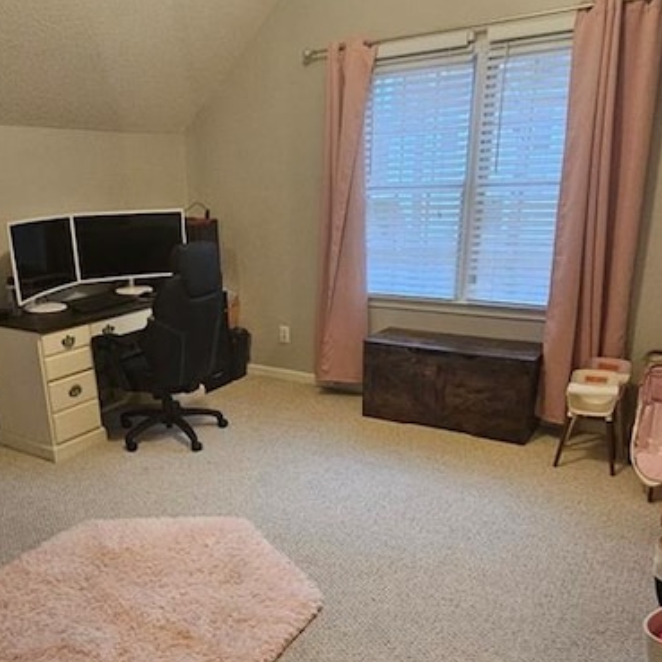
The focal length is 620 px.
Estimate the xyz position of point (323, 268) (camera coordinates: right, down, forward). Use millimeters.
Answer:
(-61, -361, 3804)

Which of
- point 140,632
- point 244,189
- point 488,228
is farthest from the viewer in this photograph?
point 244,189

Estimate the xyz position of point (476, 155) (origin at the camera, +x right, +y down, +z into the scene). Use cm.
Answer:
(73, -89, 342)

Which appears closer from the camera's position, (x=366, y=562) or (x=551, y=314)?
(x=366, y=562)

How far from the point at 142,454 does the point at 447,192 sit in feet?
7.04

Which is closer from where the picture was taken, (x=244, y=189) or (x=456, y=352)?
(x=456, y=352)

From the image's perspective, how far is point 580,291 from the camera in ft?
10.4

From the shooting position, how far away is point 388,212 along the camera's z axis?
3.71 m

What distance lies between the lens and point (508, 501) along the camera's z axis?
264 cm

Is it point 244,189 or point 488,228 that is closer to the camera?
point 488,228

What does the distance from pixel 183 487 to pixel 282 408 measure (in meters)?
1.09

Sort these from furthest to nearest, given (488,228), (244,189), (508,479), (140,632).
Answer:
(244,189) → (488,228) → (508,479) → (140,632)

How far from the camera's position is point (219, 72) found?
3.96 meters

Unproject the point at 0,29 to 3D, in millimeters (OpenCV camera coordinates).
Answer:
(-1421, -1278, 2653)

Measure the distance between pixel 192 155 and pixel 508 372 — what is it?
8.40 ft

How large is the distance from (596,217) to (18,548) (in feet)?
9.41

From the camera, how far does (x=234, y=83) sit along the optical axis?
4.02 m

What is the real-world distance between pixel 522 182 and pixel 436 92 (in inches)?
26.0

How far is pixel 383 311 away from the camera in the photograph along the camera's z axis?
12.5ft

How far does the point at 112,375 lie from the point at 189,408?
1.73 feet

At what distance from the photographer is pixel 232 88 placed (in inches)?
159

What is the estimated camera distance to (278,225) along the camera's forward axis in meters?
4.02

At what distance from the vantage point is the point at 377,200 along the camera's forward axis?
146 inches
